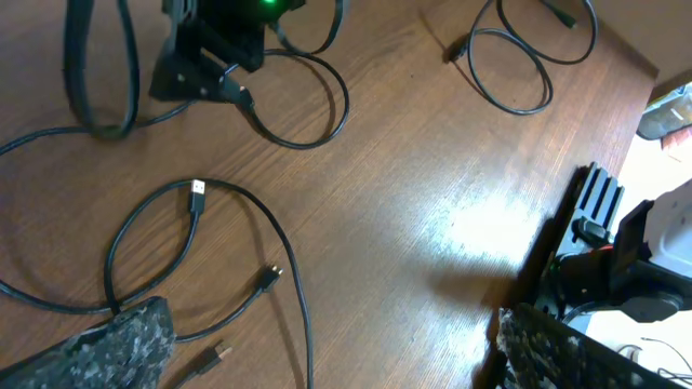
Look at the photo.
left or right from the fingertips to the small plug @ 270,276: left
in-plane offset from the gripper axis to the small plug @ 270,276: left: 73 mm, then down: 147 mm
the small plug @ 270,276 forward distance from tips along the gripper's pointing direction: 199 mm
